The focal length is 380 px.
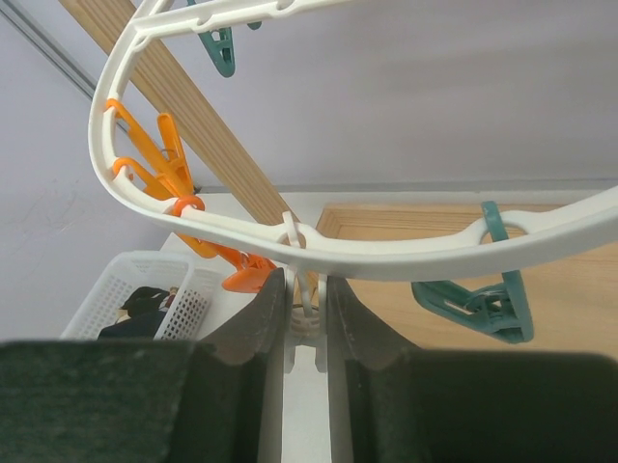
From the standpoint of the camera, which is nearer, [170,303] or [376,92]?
[376,92]

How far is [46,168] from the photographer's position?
2.484ft

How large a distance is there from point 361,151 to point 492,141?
214 millimetres

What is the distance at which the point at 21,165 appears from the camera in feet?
2.368

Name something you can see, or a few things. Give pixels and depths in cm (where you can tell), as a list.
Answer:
- white peg [307, 323]: 13.0 cm
- teal peg [483, 294]

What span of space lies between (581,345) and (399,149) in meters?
0.372

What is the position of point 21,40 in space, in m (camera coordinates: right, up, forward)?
(-0.545, 0.371, 0.706)

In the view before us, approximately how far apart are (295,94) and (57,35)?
49.5cm

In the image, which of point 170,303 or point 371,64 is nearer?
point 371,64

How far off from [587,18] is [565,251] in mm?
412

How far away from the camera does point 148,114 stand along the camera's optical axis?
2.787ft

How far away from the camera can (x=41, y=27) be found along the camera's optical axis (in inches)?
27.80

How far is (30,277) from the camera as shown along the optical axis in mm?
746

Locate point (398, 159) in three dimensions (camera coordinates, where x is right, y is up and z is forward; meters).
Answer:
(0.151, 0.132, 0.647)

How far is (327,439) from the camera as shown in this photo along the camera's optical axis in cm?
48.5

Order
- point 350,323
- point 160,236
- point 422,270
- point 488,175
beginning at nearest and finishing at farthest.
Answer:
1. point 350,323
2. point 422,270
3. point 488,175
4. point 160,236

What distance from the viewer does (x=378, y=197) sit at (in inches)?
27.70

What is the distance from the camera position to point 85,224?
2.715 ft
